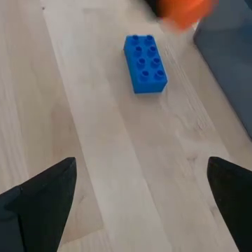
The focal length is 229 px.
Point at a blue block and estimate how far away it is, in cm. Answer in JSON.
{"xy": [144, 64], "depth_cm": 23.0}
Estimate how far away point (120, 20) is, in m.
0.284
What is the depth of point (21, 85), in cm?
22.0
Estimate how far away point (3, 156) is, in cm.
18.9
